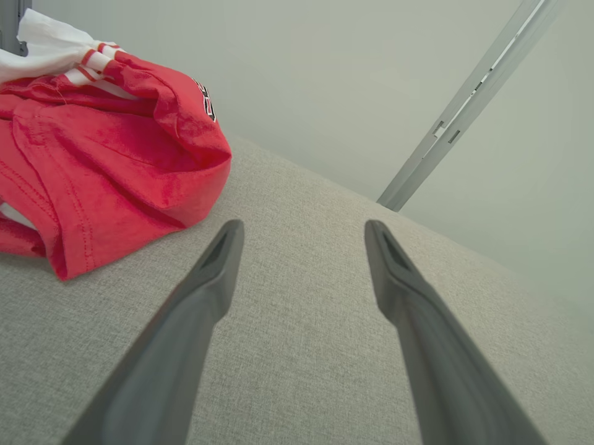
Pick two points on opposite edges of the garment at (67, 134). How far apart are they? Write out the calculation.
Real size ≈ 18.6 cm
Opposite edges: (19, 28), (123, 256)
Size in the image = √((123 − 19)² + (256 − 28)²) = 251 px
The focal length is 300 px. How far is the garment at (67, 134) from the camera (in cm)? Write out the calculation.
Distance = focal length × real size / size in the image = 300 × 18.6 / 251 = 22.2 cm
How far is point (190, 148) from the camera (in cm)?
23.5
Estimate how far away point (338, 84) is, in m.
0.68
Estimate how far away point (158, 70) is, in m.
0.23
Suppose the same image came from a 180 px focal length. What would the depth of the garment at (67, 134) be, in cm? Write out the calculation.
Distance = focal length × real size / size in the image = 180 × 18.6 / 251 = 13.3 cm
